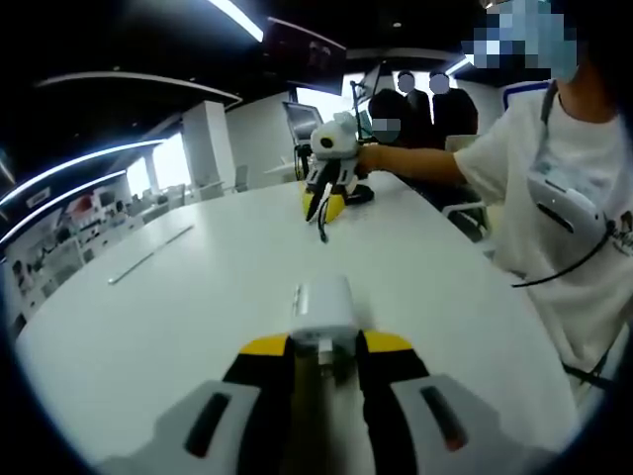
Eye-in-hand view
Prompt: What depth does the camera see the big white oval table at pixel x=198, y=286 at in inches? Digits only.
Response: 8.4

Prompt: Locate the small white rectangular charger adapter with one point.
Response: x=324, y=307

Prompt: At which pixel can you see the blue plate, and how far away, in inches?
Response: not in the image

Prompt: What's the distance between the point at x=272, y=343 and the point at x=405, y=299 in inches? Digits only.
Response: 4.2

